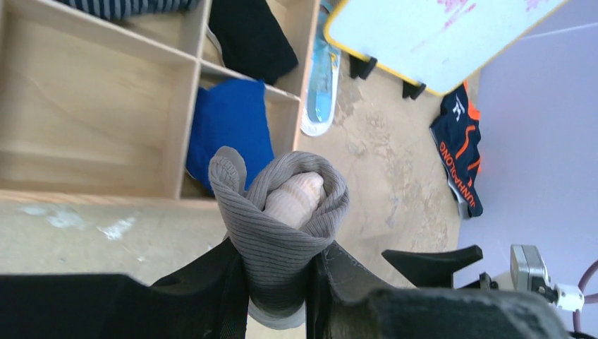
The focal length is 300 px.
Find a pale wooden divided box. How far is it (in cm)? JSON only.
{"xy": [102, 78], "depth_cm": 22.4}
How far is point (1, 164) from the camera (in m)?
0.193
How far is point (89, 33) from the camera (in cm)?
20.2
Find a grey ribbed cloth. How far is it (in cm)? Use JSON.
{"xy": [277, 248], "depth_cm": 9.2}
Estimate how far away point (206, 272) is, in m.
0.081
